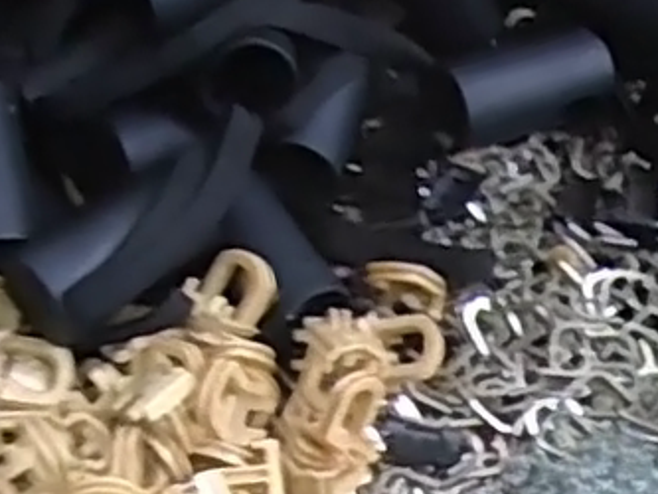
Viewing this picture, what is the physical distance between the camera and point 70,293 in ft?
1.081

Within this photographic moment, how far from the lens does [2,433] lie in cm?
33.5

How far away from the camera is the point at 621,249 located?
15.64 inches

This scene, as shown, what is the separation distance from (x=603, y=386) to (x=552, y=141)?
99 millimetres

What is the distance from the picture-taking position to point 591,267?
392 mm

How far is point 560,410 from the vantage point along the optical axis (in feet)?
1.225

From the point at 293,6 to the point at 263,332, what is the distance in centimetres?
10.5

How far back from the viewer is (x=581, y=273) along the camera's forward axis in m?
0.392

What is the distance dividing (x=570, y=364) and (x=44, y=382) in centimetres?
16.2

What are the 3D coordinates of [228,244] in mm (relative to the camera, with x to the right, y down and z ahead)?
(-31, -1, 371)

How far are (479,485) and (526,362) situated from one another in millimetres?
43

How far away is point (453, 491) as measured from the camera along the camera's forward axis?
36.1 centimetres

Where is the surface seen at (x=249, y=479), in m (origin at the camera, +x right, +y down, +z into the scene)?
(-0.023, 0.067, 0.343)

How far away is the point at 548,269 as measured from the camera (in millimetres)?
394

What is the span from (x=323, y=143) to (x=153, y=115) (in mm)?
56

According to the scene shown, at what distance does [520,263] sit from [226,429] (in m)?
0.112

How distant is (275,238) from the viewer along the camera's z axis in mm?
382

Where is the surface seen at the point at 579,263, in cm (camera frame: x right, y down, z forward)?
(8.1, 0.6, 39.4)
